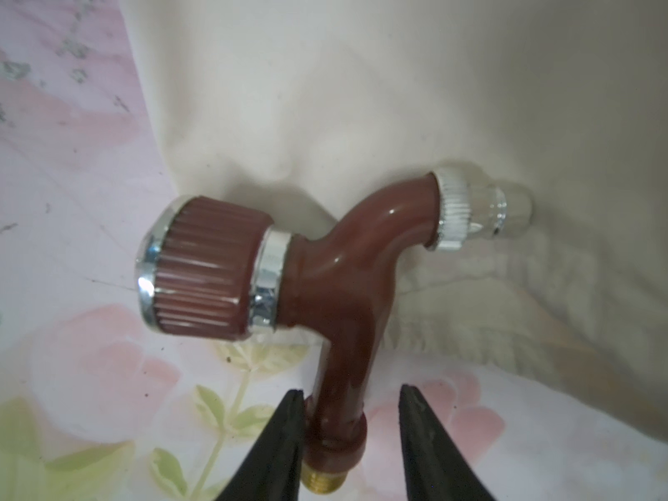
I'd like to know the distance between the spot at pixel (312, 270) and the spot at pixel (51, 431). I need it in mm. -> 147 mm.
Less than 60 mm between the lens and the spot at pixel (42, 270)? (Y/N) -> N.
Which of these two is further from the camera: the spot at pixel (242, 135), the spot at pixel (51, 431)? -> The spot at pixel (51, 431).
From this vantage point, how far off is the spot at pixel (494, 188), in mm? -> 81 mm.
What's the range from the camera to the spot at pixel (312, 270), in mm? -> 78 mm.
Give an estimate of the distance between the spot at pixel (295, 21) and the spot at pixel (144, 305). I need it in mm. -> 86 mm.
